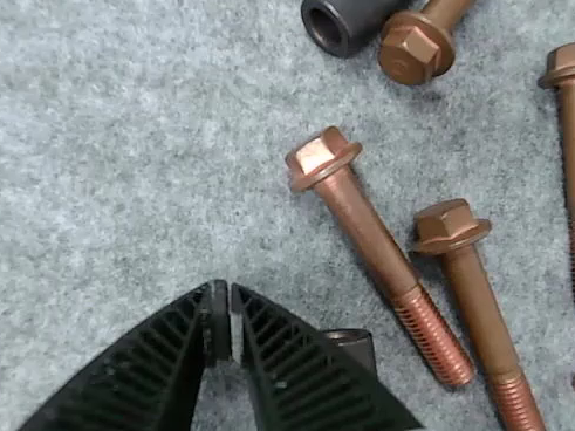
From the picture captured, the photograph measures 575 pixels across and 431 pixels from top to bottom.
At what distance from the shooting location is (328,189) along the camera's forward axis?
0.402 ft

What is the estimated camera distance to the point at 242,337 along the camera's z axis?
113 mm

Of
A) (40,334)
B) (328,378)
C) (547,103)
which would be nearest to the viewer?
(328,378)

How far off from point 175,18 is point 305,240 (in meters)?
0.064

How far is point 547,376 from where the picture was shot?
0.477 feet

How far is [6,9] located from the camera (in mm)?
120

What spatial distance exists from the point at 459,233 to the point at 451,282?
0.047ft

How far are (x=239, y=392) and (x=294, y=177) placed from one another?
0.053 metres

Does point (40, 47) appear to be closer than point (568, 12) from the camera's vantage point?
Yes

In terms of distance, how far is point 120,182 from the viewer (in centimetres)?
12.4

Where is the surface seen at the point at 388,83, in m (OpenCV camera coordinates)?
(0.026, -0.034, 0.141)

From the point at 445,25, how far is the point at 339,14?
0.029 m

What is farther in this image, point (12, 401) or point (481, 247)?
point (481, 247)

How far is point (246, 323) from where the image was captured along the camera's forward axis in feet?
0.360

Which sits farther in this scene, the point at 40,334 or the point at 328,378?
the point at 40,334

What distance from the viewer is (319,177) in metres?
0.120

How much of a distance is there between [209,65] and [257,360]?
0.238 feet

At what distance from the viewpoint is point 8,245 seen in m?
0.118

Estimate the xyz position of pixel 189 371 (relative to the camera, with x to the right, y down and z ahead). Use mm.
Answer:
(-19, 31, 104)

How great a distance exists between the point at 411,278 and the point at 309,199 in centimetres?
3.1

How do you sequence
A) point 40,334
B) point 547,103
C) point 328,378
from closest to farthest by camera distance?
1. point 328,378
2. point 40,334
3. point 547,103

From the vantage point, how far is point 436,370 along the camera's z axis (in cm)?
13.3

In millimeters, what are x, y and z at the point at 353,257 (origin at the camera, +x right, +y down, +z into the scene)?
(16, 10, 135)
